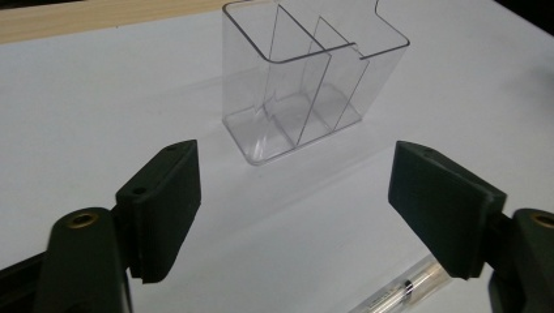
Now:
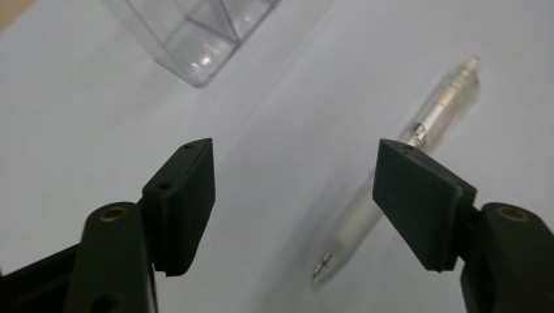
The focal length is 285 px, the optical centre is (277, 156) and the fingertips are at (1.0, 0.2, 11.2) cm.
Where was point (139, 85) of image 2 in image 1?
[201, 135]
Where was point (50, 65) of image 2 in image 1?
[131, 79]
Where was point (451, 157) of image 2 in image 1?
out of view
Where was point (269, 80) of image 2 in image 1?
[308, 187]
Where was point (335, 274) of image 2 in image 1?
out of view
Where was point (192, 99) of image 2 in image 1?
[241, 171]
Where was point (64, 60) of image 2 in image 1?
[146, 82]
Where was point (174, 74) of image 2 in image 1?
[235, 143]
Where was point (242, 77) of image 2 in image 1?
[288, 174]
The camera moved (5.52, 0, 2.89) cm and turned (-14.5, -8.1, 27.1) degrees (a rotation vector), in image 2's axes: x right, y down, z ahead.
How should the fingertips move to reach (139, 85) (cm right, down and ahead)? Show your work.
Match in image 1: (201, 135)
Lens distortion: small
Without the rotation = (201, 135) rotated by (14.5, 8.1, -27.1) degrees = (222, 93)
Disparity in x = 222 - 139 = 83 px
Pixels from centre = 222 - 277 = -55 px
Depth = (focal length × move right - pixels from centre × move ahead) / disparity = (285 × 5.52 - (-55) × 2.89) / 83 = (1573.2 - (-158.95)) / 83 = 1732.15 / 83 = 20.9 cm
Right of the camera ≈ -10.2 cm
Down from the camera ≈ -5.3 cm
Offset = (right, down, depth) - fingertips = (-10.2, -5.3, 20.9) - (1.0, 0.2, 11.2) = (-11.2, -5.5, 9.7) cm
Is that point where the fingertips would close? no
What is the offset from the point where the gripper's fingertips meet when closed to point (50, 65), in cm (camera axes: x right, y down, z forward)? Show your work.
Match in image 1: (131, 79)
Lens distortion: small
Without the rotation = (131, 79) rotated by (14.5, 8.1, -27.1) degrees = (134, 75)
Disparity in x = 134 - 50 = 84 px
Pixels from centre = 134 - 277 = -143 px
Depth = (focal length × move right - pixels from centre × move ahead) / disparity = (285 × 5.52 - (-143) × 2.89) / 84 = (1573.2 - (-413.27)) / 84 = 1986.47 / 84 = 23.6 cm
Right of the camera ≈ -19.1 cm
Down from the camera ≈ -7.7 cm
Offset = (right, down, depth) - fingertips = (-19.1, -7.7, 23.6) - (1.0, 0.2, 11.2) = (-20.1, -7.9, 12.4) cm
Is that point where the fingertips would close? no
